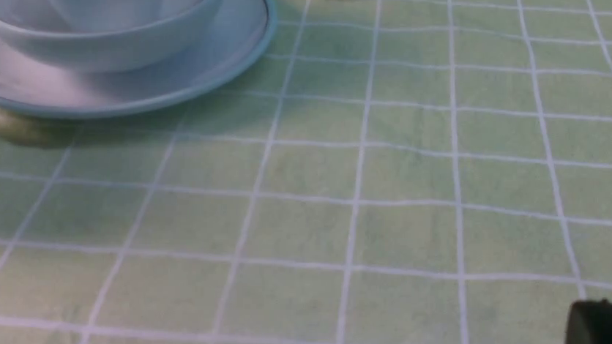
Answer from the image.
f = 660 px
1. In this picture, how far from the camera is the spot at pixel [410, 230]? Roughly is fine. Tell me briefly.
Somewhere near 30 centimeters.
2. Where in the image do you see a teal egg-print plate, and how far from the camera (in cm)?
I don't see any teal egg-print plate in this image.
3. From where this photo was taken, how far away is the spot at pixel [103, 246]? Roughly is fine. Tell me briefly.
30 centimeters.
